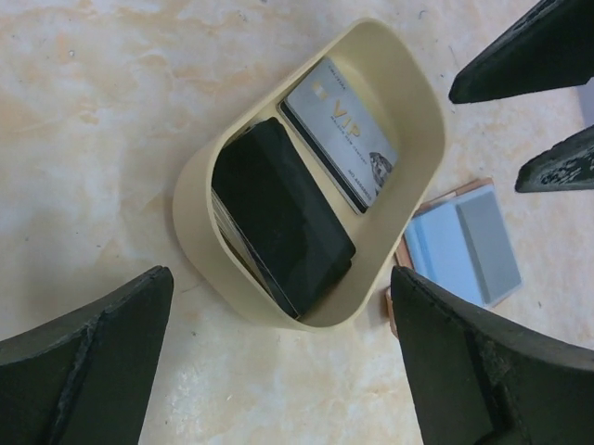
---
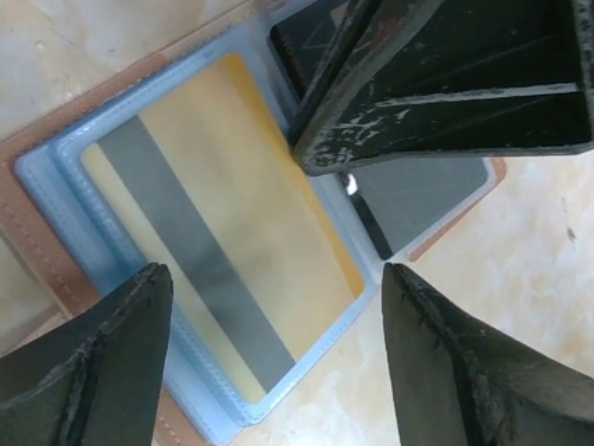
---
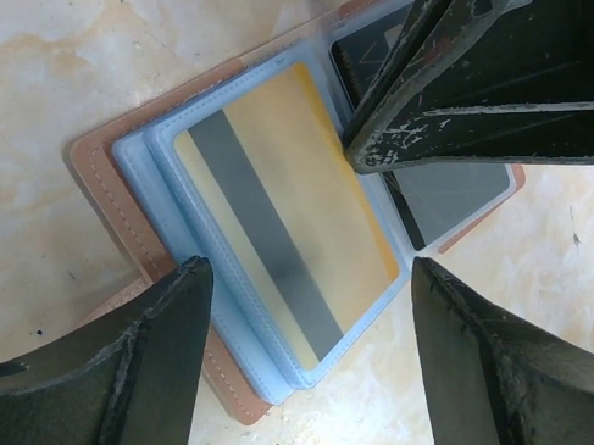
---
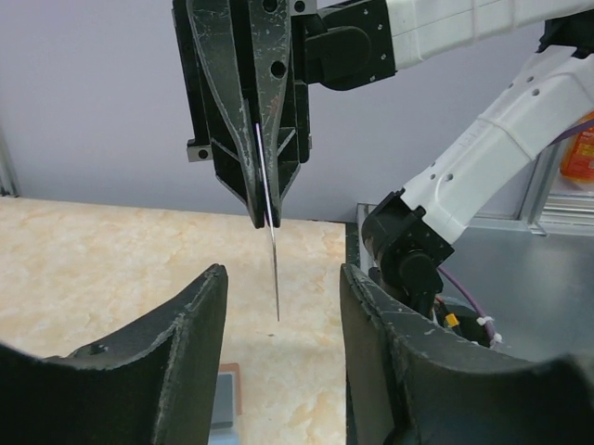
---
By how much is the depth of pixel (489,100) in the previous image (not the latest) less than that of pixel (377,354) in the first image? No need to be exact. 11 centimetres.
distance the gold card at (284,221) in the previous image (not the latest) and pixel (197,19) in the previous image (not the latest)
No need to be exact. About 7 centimetres.
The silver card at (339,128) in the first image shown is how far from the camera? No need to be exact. About 25 centimetres.
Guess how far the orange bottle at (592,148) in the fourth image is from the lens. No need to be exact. About 85 centimetres.
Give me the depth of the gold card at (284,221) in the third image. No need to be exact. About 16 centimetres.
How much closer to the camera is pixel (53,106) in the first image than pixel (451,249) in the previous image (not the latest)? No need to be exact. 6 centimetres.
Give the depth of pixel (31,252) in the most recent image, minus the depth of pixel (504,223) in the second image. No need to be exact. 34 centimetres.
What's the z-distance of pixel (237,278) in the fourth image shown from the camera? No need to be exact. About 55 centimetres.
